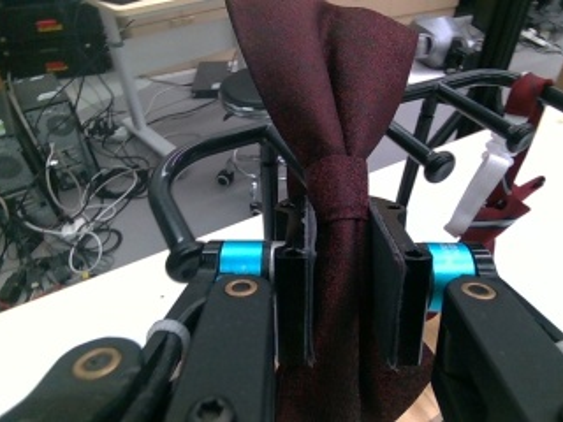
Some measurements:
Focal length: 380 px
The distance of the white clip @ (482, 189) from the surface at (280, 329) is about 16.6 cm.
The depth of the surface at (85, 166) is 149.1 cm.
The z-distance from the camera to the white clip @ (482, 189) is 19.9 cm.
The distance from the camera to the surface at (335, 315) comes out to 8.1 cm.
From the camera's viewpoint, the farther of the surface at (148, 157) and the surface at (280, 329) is the surface at (148, 157).
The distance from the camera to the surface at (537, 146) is 48.1 cm.
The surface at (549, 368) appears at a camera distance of 4.8 cm.
